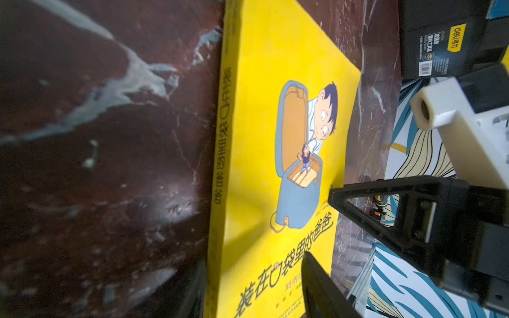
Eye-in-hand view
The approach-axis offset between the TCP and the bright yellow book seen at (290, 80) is 49 mm.
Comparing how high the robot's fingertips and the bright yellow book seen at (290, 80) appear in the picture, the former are lower.
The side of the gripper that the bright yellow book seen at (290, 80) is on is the right.
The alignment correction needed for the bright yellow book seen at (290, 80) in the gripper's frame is 21 mm to the right and 79 mm up.
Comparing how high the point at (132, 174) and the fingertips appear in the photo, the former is higher.
